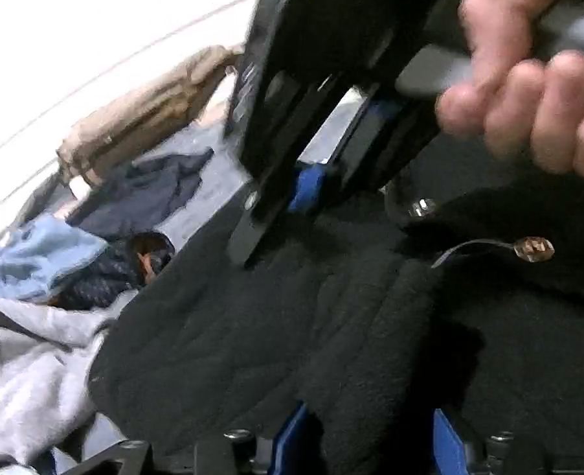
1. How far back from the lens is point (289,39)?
14.2 centimeters.
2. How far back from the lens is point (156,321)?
21.2 centimeters.
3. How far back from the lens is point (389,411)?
13.4 centimeters.
